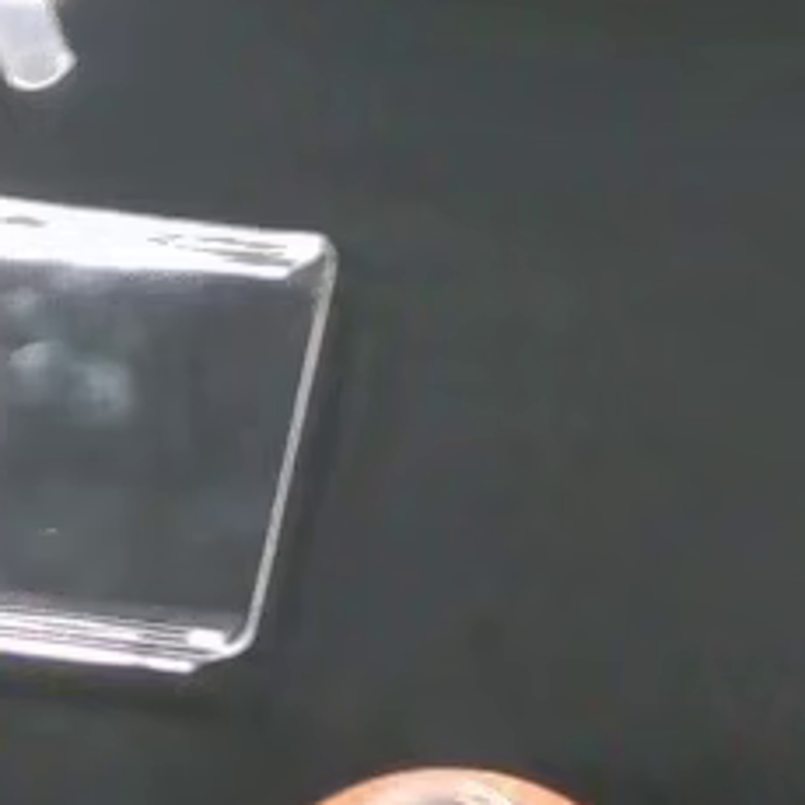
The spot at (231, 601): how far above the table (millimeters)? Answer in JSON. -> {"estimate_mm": 0}
